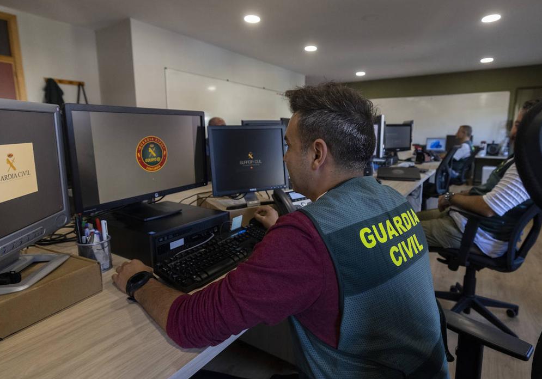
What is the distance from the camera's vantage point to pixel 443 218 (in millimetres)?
2241

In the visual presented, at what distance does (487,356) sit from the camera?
73.6 inches

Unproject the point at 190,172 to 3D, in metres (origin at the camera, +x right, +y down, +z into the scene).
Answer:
(-0.37, -0.08, 1.50)

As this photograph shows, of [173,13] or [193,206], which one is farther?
[173,13]

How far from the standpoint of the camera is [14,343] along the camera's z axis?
70 centimetres

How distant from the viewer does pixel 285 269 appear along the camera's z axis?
24.7 inches

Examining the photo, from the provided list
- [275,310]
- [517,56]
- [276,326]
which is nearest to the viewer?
[275,310]

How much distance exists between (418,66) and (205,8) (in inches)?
205

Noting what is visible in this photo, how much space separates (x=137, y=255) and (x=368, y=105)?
894 millimetres

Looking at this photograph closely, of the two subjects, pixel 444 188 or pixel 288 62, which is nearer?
pixel 444 188

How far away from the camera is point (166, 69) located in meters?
4.44

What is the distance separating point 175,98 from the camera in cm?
460

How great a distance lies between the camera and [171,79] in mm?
4507

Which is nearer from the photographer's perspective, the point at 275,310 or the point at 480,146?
the point at 275,310

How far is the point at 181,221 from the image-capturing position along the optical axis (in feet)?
4.01

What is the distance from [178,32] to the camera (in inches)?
178

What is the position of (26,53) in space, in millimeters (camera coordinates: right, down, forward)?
(-2836, -1584, 3687)

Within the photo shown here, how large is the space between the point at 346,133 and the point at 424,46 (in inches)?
217

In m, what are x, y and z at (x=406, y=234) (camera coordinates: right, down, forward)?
(0.31, 0.11, 0.79)

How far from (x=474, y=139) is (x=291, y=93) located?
8544 millimetres

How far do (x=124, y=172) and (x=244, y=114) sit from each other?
5.14 meters

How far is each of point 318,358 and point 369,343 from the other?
113 mm

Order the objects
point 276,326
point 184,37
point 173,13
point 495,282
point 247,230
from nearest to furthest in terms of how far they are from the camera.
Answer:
point 247,230 → point 276,326 → point 495,282 → point 173,13 → point 184,37
